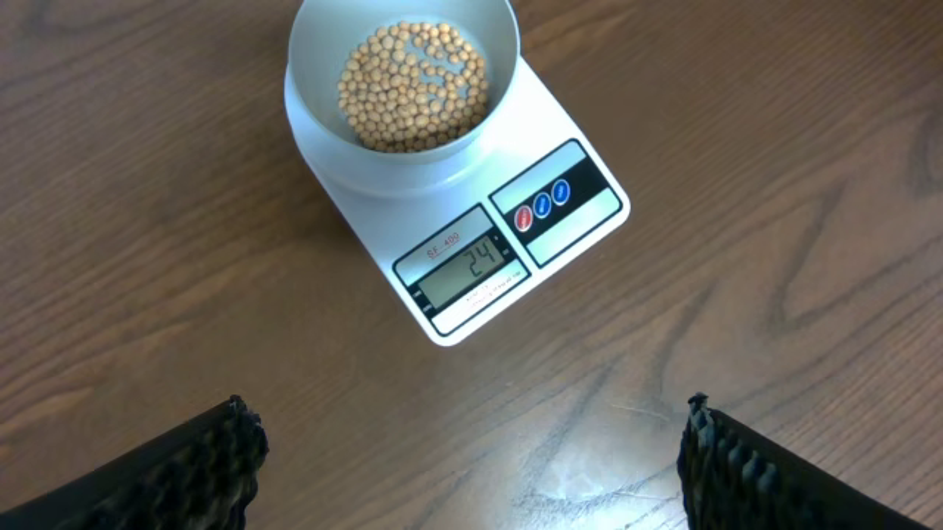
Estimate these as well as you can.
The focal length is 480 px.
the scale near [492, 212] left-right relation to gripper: right
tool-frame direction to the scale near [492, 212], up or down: down
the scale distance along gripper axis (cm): 21.0
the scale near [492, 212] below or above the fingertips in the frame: above
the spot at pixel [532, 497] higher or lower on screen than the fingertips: lower
